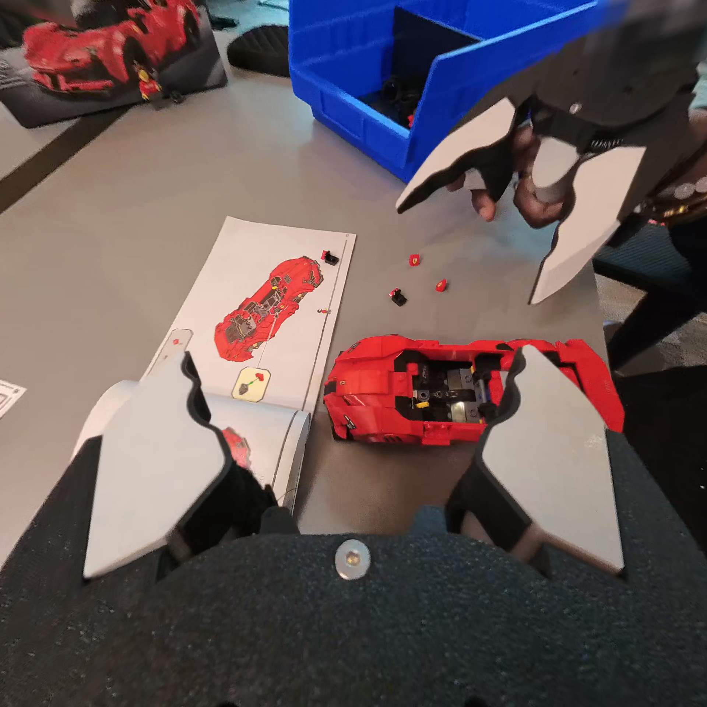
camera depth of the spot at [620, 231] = 22 cm
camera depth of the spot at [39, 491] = 18 cm
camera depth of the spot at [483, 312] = 24 cm
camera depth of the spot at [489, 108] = 20 cm
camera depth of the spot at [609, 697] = 4 cm
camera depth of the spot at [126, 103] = 39 cm
